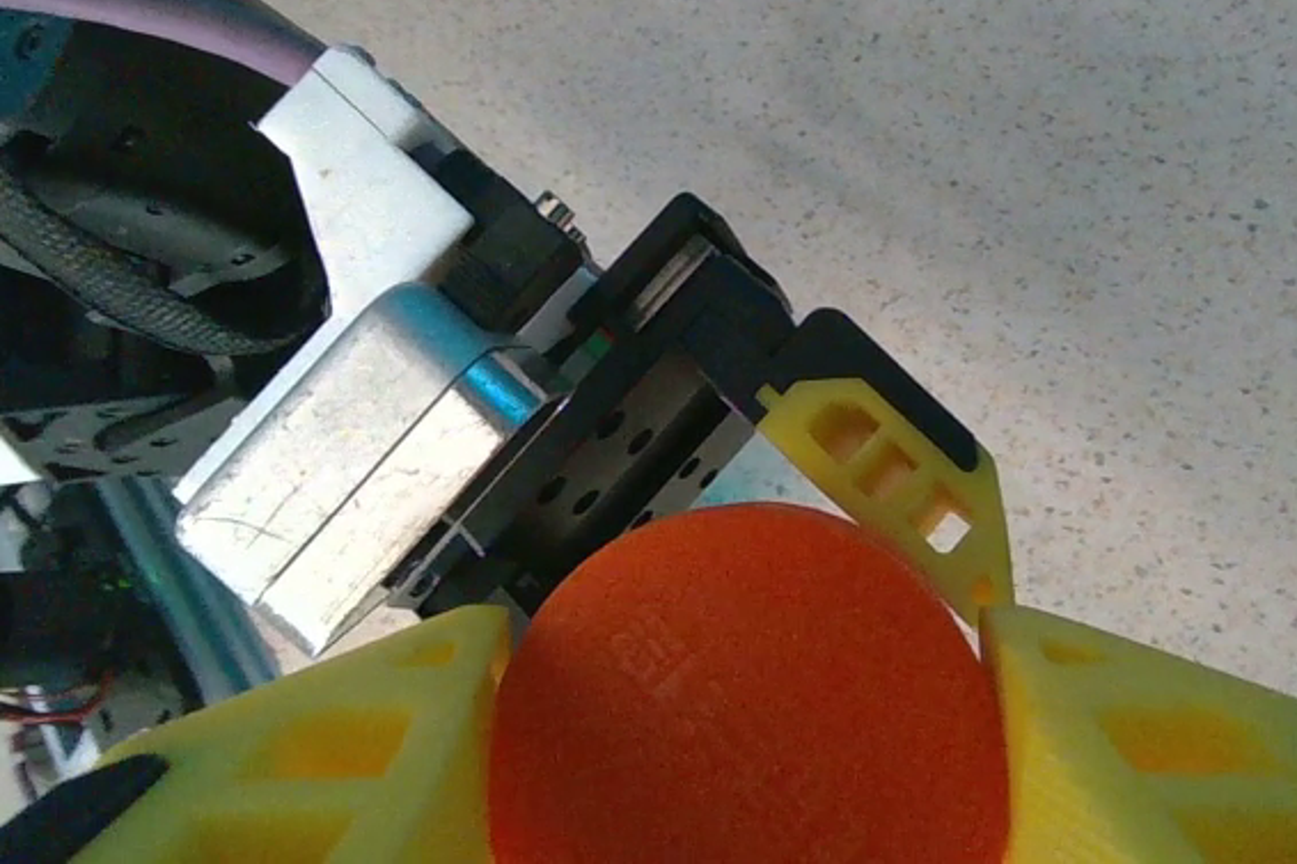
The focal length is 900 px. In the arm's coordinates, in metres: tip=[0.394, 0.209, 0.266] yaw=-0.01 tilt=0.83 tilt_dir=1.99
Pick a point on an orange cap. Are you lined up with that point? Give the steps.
Orange cap: at (745, 690)
Spot straight below the gripper: (749, 656)
Offset right in the picture ≈ 0.006 m
Offset up in the picture ≈ -0.001 m
Picture right, in the arm's axes = (cos(yaw), sin(yaw)) = (cos(-0.01), sin(-0.01)) = (1.000, -0.010)
Picture up, in the arm's axes = (-sin(yaw), cos(yaw)) = (0.010, 1.000)
Move = offset right × picture right + offset up × picture up = 0.006 × (1.000, -0.010) + (-0.001) × (0.010, 1.000) = (0.006, -0.001) m
New position = tip + move = (0.394, 0.209) + (0.006, -0.001) = (0.400, 0.208) m
Distance to move = √(0.006² + (-0.001)²) = 0.006 m
Lined up (within 0.02 m)? 0.006 < 0.02, so yes
